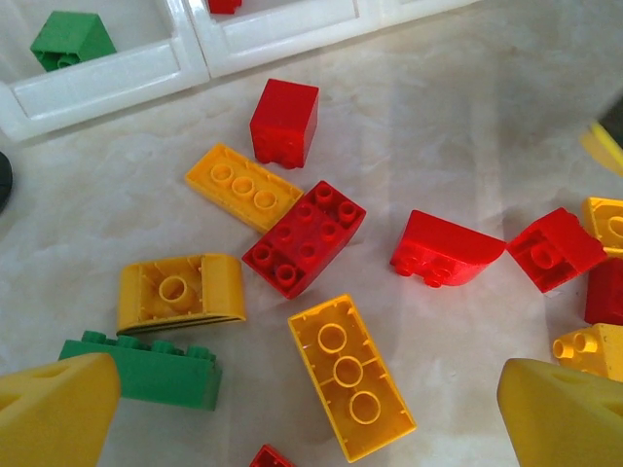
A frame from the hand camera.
Sharing only one half of the picture, left or right, which half would mostly show the green brick @ (157, 372)?
=> left
If this photo were flipped vertically, which side of the yellow lego @ (368, 415) would the green brick @ (157, 372) appear on, left or right?
=> left
